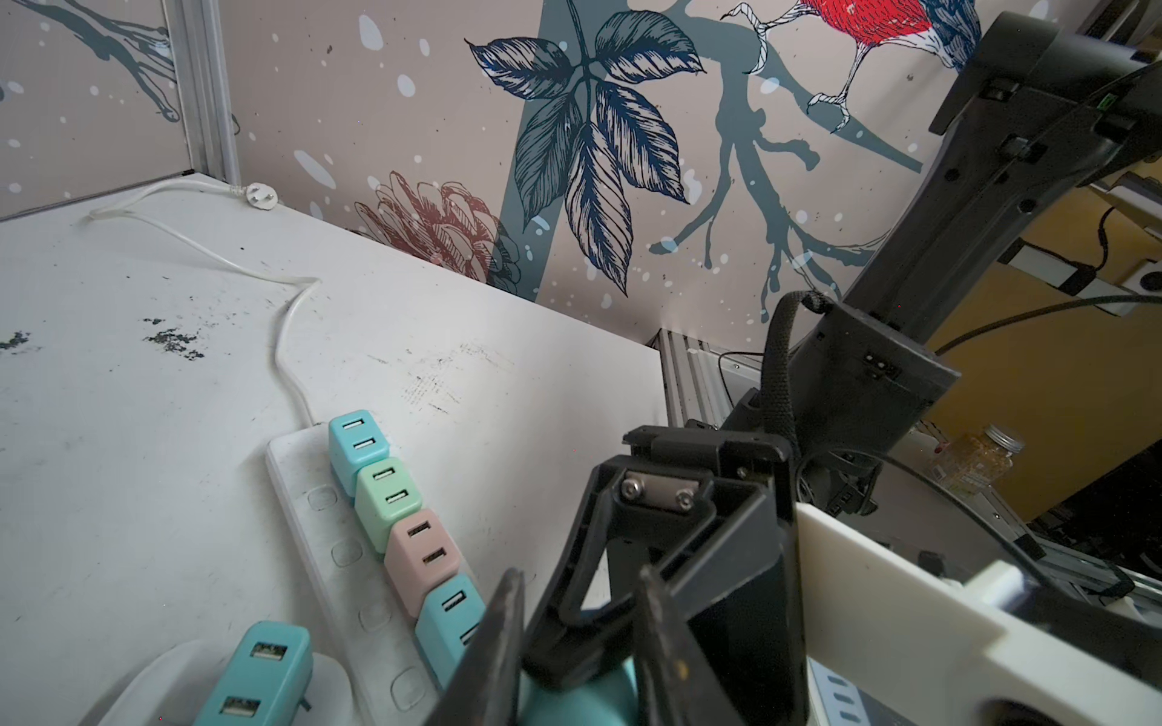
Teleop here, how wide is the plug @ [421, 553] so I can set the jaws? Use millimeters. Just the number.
41

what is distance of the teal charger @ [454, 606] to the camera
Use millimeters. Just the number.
213

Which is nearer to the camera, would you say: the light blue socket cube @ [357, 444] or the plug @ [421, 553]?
plug

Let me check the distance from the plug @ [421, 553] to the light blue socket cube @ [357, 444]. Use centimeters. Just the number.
8.1

